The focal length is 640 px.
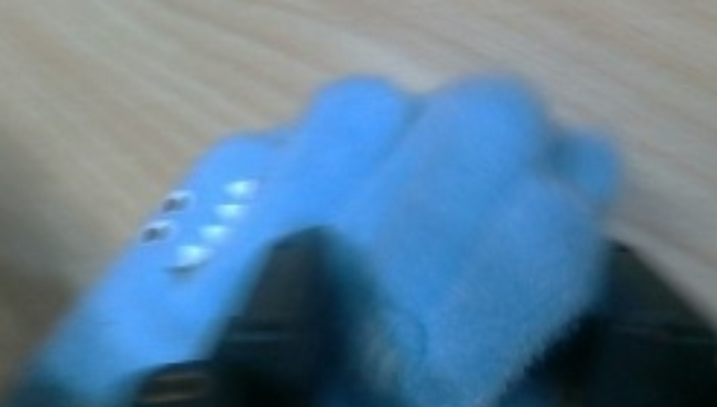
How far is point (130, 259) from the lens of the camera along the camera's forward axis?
0.101 m

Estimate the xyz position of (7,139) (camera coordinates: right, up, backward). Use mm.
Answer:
(-86, 15, -159)

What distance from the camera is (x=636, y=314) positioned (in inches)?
2.76

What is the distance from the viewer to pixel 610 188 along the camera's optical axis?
113mm

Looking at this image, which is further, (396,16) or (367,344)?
(396,16)

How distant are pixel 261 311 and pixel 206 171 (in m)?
0.041

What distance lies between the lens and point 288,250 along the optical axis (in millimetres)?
84

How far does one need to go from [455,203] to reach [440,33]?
0.244 feet

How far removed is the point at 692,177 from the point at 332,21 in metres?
0.085

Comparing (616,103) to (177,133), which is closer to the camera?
(616,103)

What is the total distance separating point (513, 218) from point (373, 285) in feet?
0.062

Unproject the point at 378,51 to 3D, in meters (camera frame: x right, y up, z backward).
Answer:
(0.005, 0.034, -0.145)

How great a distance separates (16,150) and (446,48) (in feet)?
0.344

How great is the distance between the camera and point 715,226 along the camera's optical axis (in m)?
0.110

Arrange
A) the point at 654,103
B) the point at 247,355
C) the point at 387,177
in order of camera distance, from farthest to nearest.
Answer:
1. the point at 654,103
2. the point at 387,177
3. the point at 247,355

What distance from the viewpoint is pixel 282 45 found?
0.500 feet

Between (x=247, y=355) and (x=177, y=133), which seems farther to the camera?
(x=177, y=133)

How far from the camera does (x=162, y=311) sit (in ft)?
0.310

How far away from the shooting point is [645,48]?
12.9 cm

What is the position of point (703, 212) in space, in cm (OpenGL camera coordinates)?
(6.2, -0.2, -11.1)

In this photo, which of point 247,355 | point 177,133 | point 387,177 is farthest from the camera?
point 177,133

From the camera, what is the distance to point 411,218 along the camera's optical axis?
0.265 ft

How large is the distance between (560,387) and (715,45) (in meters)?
0.085
